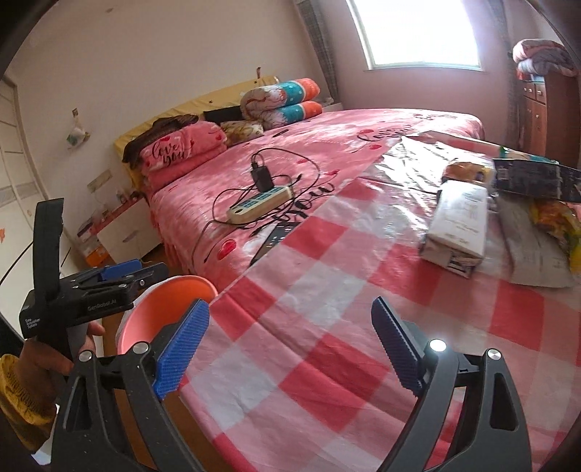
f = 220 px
Prompt: What distance separates point column 447, row 326 from the camera?
1) 430 millimeters 2) 231 millimeters 3) 124 millimeters
Response: 3)

Prompt: Tell me the distance between the camera and point column 307, row 71.
1) 4916 millimeters 2) 10215 millimeters 3) 2366 millimeters 4) 1138 millimeters
Response: 3)

Prompt: What's the depth to point column 400, row 255?
1) 909 millimeters 2) 191 millimeters 3) 417 millimeters 4) 88 millimeters
Response: 2)

Prompt: Does point column 333, row 81 fall at a range of less than 2000 millimeters from the camera?
1) Yes 2) No
Response: 2)

Prompt: Let me know the depth of point column 215, row 358.
1) 317 millimeters 2) 163 millimeters
Response: 2)

Prompt: Judging from the image, how far is point column 333, row 81 from point column 215, row 358?
1) 3169 millimeters 2) 5596 millimeters 3) 1795 millimeters
Response: 1)

